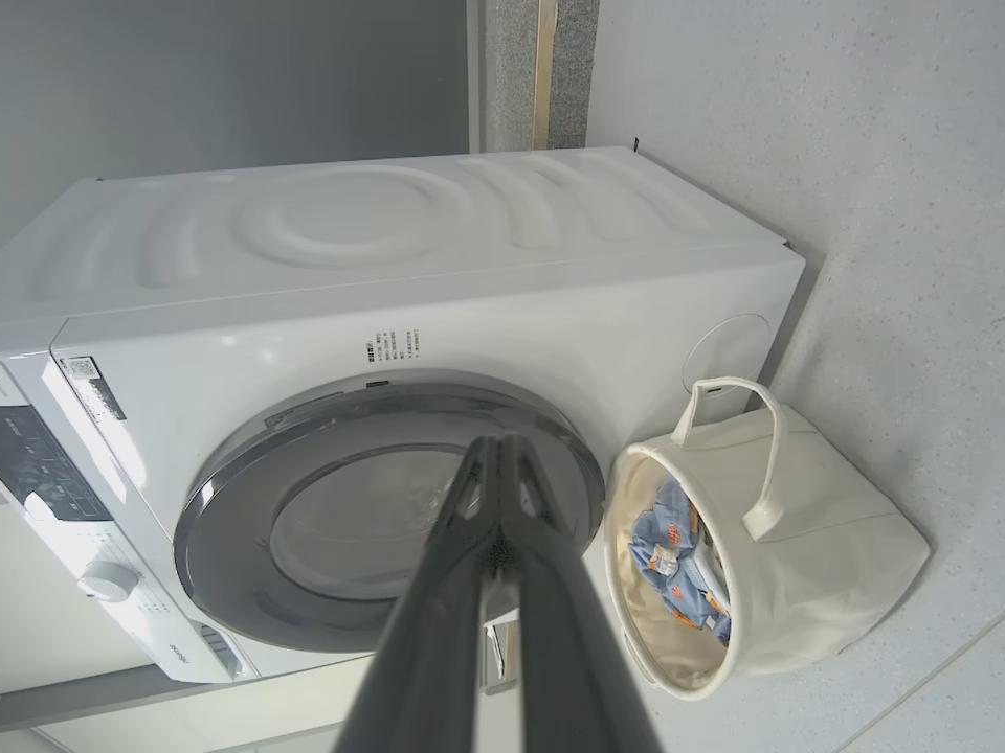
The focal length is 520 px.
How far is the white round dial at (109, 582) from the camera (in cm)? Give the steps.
Actual span ≈ 4.9 cm
Opposite edges: (83, 574), (132, 589)
Span in the image = √((132 - 83)² + (589 - 574)²) = 51 px
Depth = focal length × actual span / span in the image = 520 × 4.9 / 51 = 50.0 cm
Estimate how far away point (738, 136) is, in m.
0.514
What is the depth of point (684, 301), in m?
0.431
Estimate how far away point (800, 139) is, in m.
0.447
